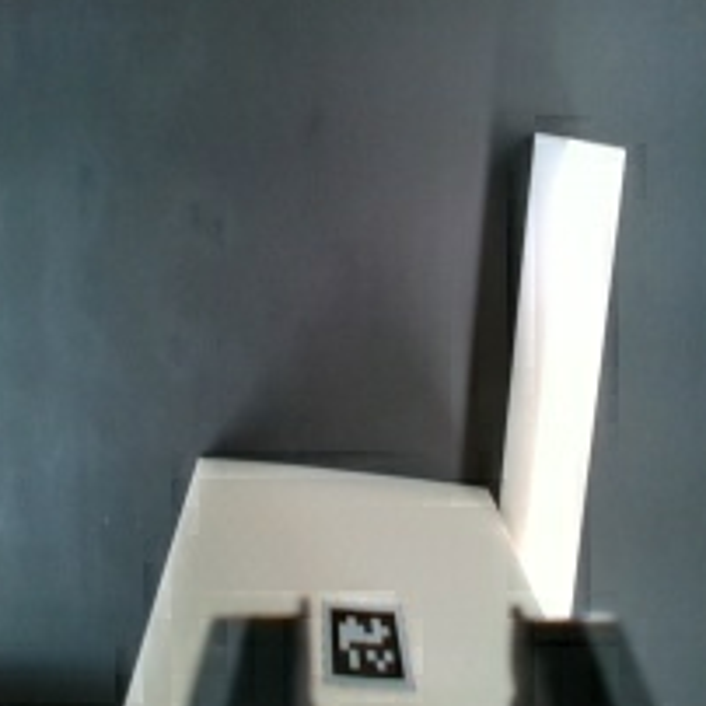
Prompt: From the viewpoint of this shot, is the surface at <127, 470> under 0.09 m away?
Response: No.

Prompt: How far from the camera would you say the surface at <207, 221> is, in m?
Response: Roughly 0.210 m.

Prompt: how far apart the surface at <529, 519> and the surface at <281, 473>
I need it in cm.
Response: Roughly 9.6 cm.

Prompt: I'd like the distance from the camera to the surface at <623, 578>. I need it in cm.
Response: Roughly 24.5 cm.

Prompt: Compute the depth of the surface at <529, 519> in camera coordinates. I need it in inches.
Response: Roughly 8.1 in.

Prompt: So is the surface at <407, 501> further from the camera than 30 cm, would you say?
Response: No.

